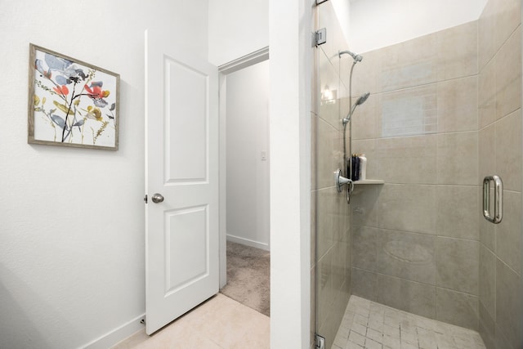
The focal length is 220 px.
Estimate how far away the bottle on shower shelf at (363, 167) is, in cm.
147.2
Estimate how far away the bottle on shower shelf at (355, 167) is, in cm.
146.6
